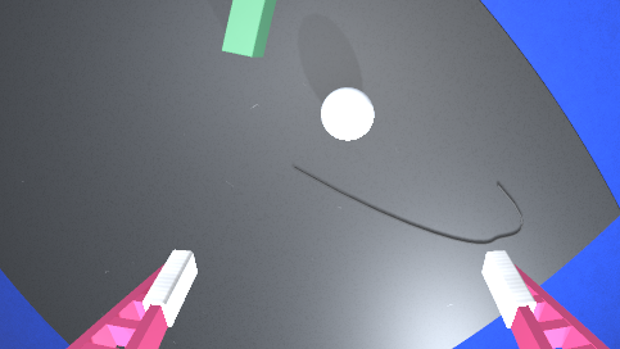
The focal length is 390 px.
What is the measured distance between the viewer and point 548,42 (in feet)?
3.879

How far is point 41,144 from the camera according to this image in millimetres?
509

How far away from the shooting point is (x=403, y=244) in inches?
18.81

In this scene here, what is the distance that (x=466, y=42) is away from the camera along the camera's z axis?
397 millimetres

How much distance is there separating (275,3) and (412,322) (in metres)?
0.454

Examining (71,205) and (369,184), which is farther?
(71,205)

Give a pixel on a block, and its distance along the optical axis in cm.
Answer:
(252, 8), 37.1 cm

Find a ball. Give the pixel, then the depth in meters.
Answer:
(347,113), 0.383 meters

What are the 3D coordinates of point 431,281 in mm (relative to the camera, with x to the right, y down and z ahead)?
(161, 143, 489)

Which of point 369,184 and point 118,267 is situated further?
point 118,267

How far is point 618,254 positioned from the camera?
4.520ft

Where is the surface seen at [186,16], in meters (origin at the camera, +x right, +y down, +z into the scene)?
(-0.150, -0.189, 0.428)

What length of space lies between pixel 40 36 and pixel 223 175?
356mm

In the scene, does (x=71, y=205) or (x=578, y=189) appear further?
(x=71, y=205)

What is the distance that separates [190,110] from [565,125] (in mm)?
463

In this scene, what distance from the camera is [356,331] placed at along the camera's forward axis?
1.732ft

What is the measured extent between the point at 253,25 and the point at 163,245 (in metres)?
0.330

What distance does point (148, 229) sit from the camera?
1.710 ft

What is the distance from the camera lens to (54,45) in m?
0.459
